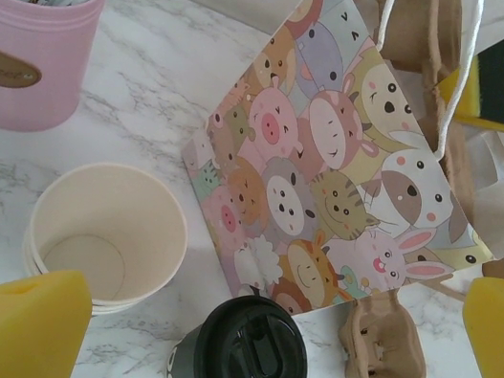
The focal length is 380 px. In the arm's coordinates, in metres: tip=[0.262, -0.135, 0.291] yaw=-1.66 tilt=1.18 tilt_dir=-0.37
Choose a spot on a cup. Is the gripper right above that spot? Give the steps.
Cup: at (108, 222)
Where the gripper would land: (81, 375)
Gap right in the picture ≈ -0.019 m (measured in the arm's xy plane; from this camera angle, the point appears right of the landing spot)
Gap up in the picture ≈ 0.100 m
Picture right, in the arm's axes = (cos(yaw), sin(yaw)) = (cos(-1.66), sin(-1.66)) = (-0.089, -0.996)
Picture up, in the arm's axes = (-sin(yaw), cos(yaw)) = (0.996, -0.089)
Move = gap right × picture right + gap up × picture up = -0.019 × (-0.089, -0.996) + 0.100 × (0.996, -0.089) = (0.101, 0.010) m
New position = tip + move = (0.262, -0.135) + (0.101, 0.010) = (0.363, -0.125) m
Length of the move = √(0.101² + 0.010²) = 0.101 m
Lined up (within 0.02 m)? 0.101 ≥ 0.02, so no
